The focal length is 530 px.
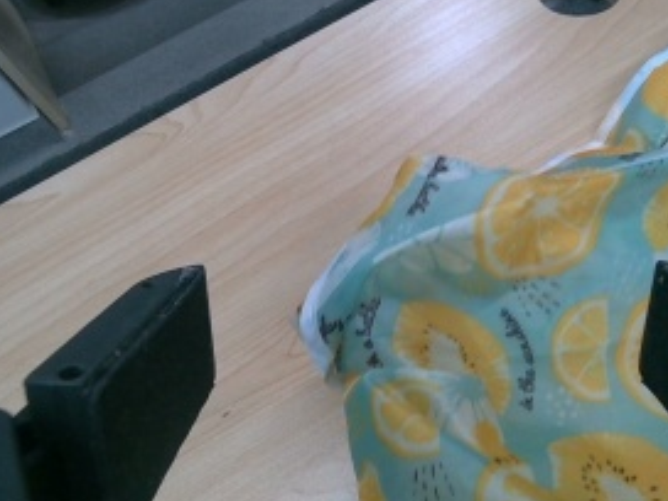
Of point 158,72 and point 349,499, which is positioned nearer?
point 349,499

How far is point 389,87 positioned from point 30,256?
8.72 inches

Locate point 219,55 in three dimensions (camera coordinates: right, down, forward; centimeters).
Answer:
(-27.7, -47.6, 133.1)

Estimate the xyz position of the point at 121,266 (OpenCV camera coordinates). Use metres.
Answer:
(-0.110, 0.008, 0.285)

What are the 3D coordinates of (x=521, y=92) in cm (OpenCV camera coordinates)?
(10.3, -8.7, 28.8)

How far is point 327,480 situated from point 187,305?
143 millimetres

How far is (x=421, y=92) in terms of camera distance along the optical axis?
0.30 metres

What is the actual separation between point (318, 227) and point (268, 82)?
0.387 feet

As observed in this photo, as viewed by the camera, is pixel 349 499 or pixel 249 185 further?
pixel 249 185

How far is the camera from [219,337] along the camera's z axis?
0.25 m

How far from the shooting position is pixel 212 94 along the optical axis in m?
0.34

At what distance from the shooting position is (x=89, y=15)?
153.6 cm

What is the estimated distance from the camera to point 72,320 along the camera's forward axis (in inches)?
10.75

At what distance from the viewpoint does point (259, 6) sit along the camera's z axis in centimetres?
139.8

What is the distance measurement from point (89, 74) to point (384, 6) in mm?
1263

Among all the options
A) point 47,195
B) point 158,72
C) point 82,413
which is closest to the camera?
point 82,413

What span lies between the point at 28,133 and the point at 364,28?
3.783 feet

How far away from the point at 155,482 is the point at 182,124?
0.28 meters

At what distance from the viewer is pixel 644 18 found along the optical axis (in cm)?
29.7

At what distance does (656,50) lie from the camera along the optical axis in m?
0.28

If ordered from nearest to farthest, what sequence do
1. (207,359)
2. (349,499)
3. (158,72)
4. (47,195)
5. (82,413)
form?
(82,413) < (207,359) < (349,499) < (47,195) < (158,72)

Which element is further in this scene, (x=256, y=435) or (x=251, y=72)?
(x=251, y=72)

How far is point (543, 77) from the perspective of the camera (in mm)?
290
